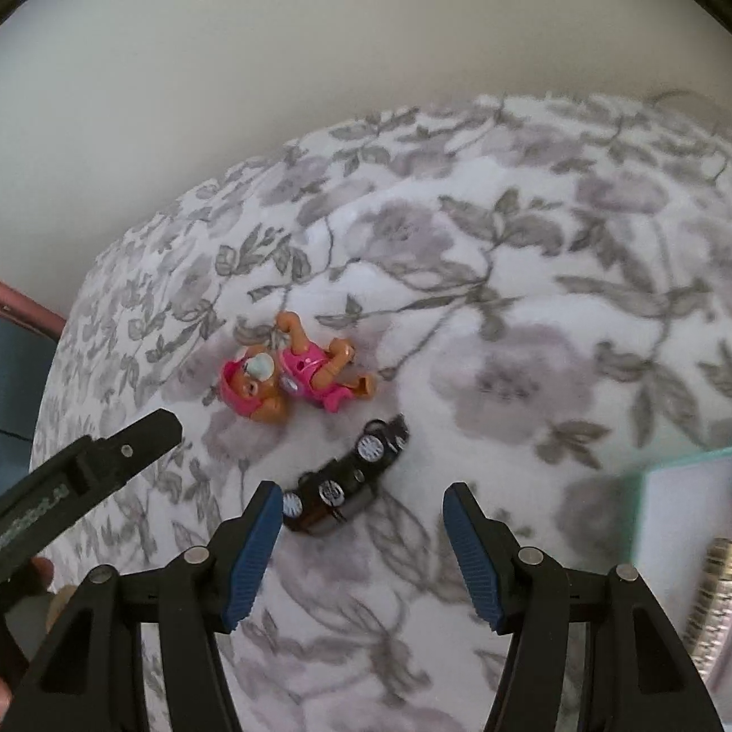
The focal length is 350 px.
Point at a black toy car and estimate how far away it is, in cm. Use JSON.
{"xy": [348, 479], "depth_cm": 13.8}
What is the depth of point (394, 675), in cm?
12.8
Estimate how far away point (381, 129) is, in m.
0.246
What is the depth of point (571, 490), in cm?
12.4
